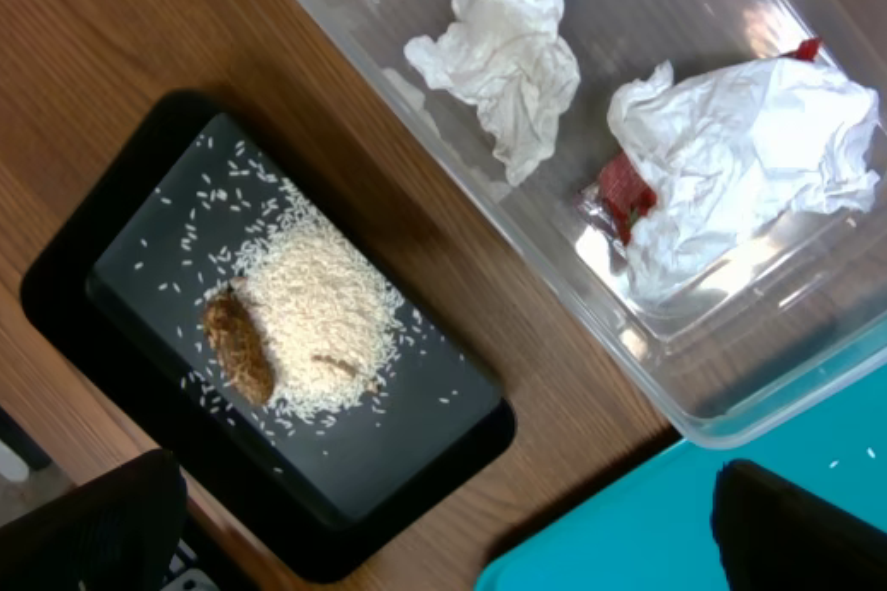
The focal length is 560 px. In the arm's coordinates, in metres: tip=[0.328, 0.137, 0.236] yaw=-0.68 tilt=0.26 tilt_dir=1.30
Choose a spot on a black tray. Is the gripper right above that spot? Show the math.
Black tray: at (325, 504)
Spot straight below the gripper: (494, 255)
Error right in the image ≈ -0.114 m
Error up in the image ≈ -0.179 m
Image right, in the arm's axes = (cos(yaw), sin(yaw)) = (cos(-0.68), sin(-0.68)) = (0.778, -0.629)
Image up, in the arm's axes = (-sin(yaw), cos(yaw)) = (0.629, 0.778)
Move = error right * image right + error up * image up = -0.114 * (0.778, -0.629) + (-0.179) * (0.629, 0.778) = (-0.201, -0.068) m
Goal = tip + move = (0.328, 0.137) + (-0.201, -0.068) = (0.127, 0.069) m
Distance to move = sqrt((-0.201)^2 + (-0.068)^2) = 0.212 m
Lined up (within 0.02 m)? 0.212 >= 0.02, so no
